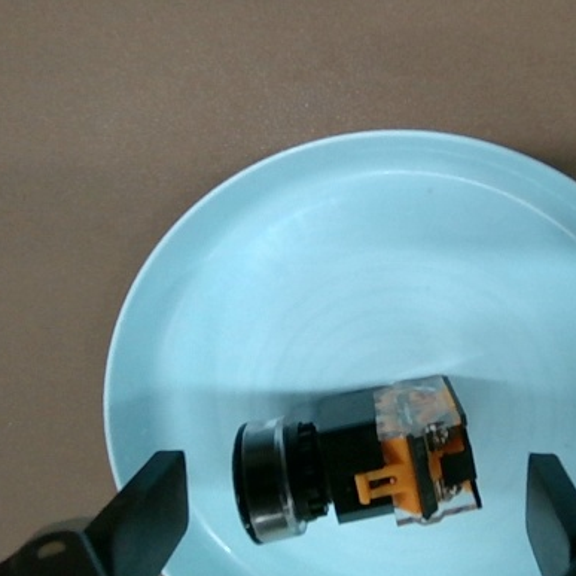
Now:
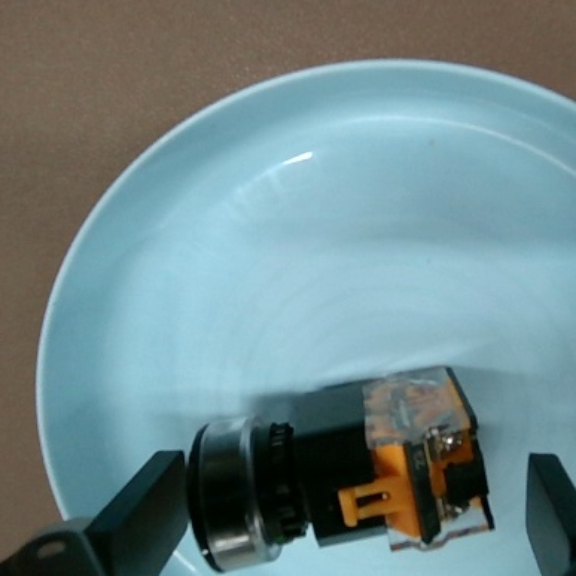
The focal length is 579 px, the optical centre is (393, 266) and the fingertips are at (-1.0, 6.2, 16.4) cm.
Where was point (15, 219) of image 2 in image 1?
[83, 253]
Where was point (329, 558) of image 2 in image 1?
[347, 533]
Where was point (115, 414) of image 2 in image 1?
[166, 413]
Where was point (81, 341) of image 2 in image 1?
[139, 354]
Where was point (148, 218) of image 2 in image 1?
[195, 254]
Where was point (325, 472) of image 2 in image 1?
[344, 460]
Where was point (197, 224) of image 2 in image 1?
[236, 257]
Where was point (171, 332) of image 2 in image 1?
[214, 345]
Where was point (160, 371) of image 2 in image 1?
[204, 377]
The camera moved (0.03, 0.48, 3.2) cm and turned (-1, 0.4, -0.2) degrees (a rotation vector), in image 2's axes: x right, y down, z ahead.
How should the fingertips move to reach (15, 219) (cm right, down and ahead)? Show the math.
Same point in image 1: (83, 253)
Lens distortion: small
Without the rotation = (83, 253) rotated by (1, -0.4, 0.2) degrees = (78, 242)
Parallax in x = 78 − 15 = 63 px
Pixels from centre = 78 − 393 = -315 px
Depth = (focal length × move right − pixels from centre × move ahead) / parallax = (579 × 0.03 − (-315) × 3.2) / 63 = (17.37 − (-1008)) / 63 = 1025.37 / 63 = 16.3 cm
Right of the camera ≈ -10.8 cm
Down from the camera ≈ -1.3 cm
Offset = (right, down, depth) − fingertips = (-10.8, -1.3, 16.3) − (-1.0, 6.2, 16.4) = (-9.8, -7.5, -0.1) cm
Between the fingers? no
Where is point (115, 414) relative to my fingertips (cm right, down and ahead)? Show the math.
Same point in image 1: (166, 413)
Lens distortion: small
Without the rotation = (166, 413) rotated by (1, -0.4, 0.2) degrees = (162, 402)
Parallax in x = 162 − 115 = 47 px
Pixels from centre = 162 − 393 = -231 px
Depth = (focal length × move right − pixels from centre × move ahead) / parallax = (579 × 0.03 − (-231) × 3.2) / 47 = (17.37 − (-739.2)) / 47 = 756.57 / 47 = 16.1 cm
Right of the camera = (x − centre x) × depth / focal length = (115 − 393) × 16.1 / 579 = -7.7 cm
Down from the camera = (y − centre y) × depth / focal length = (414 − 266) × 16.1 / 579 = 4.1 cm
Offset = (right, down, depth) − fingertips = (-7.7, 4.1, 16.1) − (-1.0, 6.2, 16.4) = (-6.7, -2.1, -0.3) cm
Between the fingers? no
